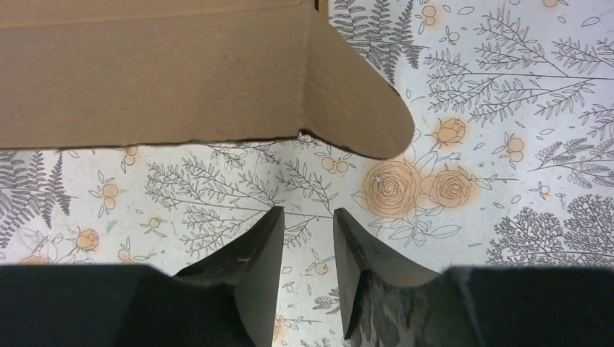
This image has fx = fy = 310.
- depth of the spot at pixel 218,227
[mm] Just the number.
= 236
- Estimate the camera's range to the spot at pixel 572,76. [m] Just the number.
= 0.208
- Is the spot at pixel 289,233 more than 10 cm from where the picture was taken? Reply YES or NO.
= YES.
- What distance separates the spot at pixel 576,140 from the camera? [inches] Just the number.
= 8.3
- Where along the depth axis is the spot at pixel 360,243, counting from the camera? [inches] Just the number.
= 3.8
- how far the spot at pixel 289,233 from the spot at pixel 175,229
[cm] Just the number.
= 8.8
